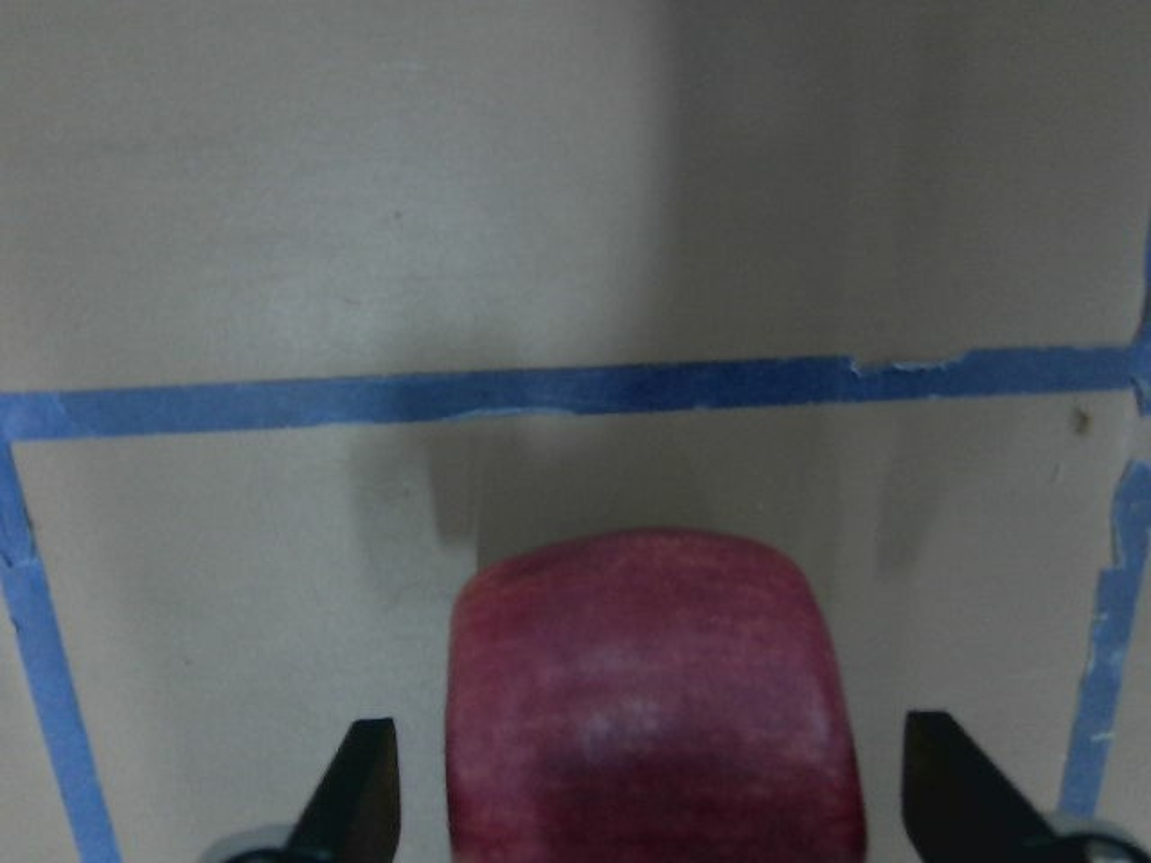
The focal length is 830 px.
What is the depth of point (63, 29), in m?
0.14
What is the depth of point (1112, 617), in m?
0.19
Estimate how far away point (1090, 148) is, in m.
0.16
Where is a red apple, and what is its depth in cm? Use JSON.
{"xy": [644, 700], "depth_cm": 12.3}
